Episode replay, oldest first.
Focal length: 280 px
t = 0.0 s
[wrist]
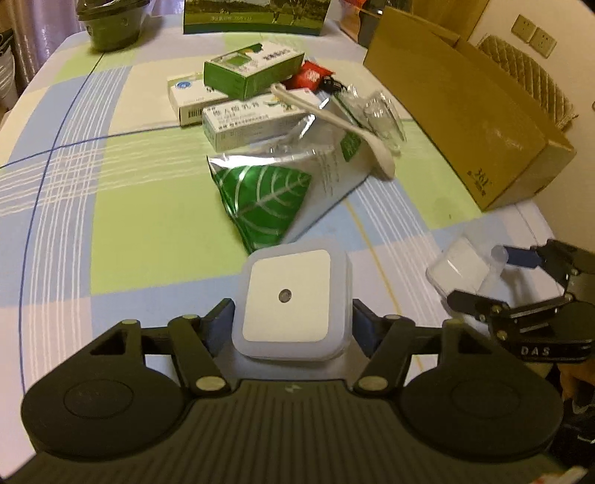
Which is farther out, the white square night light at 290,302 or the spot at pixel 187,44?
The spot at pixel 187,44
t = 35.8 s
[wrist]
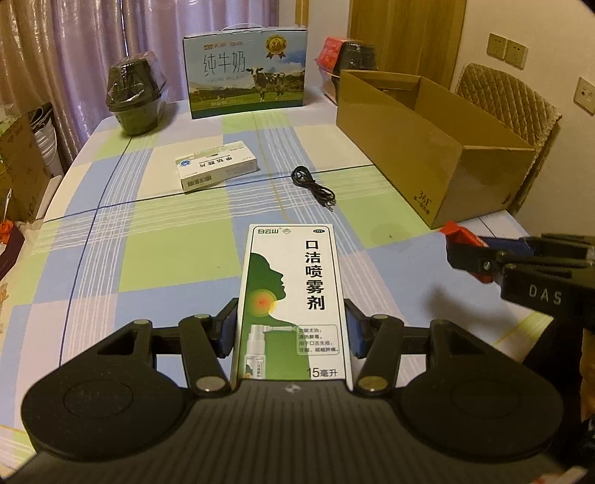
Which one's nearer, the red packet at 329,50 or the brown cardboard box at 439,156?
The brown cardboard box
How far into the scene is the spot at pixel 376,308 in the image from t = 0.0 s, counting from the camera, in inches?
8 inches
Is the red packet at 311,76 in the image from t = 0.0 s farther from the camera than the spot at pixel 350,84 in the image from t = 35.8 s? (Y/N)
N
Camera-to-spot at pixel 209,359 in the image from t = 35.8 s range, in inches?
3 inches
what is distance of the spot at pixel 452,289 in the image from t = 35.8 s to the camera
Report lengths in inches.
11 inches
